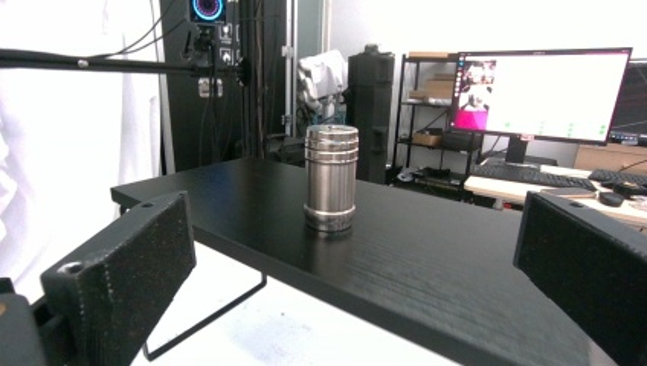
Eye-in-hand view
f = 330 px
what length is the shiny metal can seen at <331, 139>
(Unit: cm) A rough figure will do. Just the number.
8
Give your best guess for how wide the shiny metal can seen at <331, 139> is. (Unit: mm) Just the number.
37
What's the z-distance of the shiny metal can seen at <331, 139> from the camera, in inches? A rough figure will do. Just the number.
10
